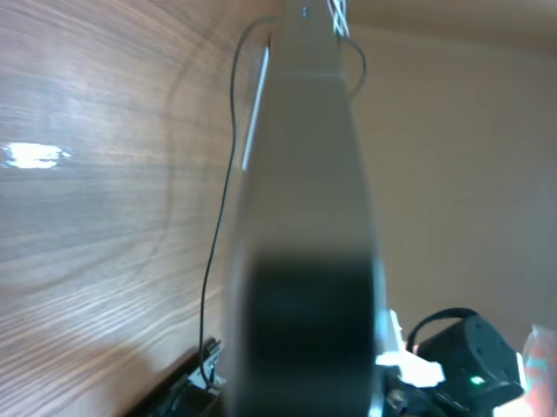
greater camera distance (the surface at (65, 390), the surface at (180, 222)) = the surface at (180, 222)
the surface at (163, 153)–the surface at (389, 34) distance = 70.9 centimeters
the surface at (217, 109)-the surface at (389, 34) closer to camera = the surface at (217, 109)
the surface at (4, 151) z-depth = 27.2 centimeters
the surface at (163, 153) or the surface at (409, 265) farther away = the surface at (409, 265)
